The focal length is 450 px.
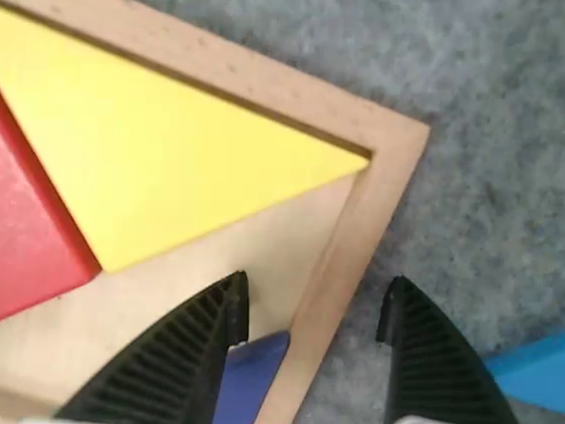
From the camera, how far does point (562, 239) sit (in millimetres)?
128

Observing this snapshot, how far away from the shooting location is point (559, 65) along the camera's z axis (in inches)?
4.56

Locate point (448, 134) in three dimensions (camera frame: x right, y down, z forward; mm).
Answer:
(43, -20, 119)

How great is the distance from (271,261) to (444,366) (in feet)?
0.17

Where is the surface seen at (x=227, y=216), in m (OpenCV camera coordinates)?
(-0.014, 0.001, 0.115)

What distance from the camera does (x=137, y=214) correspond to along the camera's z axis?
0.12 m

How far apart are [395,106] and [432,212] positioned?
0.03 m

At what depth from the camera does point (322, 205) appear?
0.12 metres

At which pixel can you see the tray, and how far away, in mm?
[355,236], 117 mm

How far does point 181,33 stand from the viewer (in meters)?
0.10

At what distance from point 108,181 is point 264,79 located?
4.6 centimetres

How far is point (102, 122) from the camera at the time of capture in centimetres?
10.8

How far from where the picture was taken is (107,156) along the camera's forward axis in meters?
0.11

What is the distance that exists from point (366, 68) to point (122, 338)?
3.96 inches

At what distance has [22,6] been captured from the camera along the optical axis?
0.10 m

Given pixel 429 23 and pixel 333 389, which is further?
pixel 333 389

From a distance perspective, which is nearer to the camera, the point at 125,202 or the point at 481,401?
the point at 481,401

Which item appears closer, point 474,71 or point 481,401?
point 481,401

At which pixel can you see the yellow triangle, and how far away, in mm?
(154, 165), 111 mm
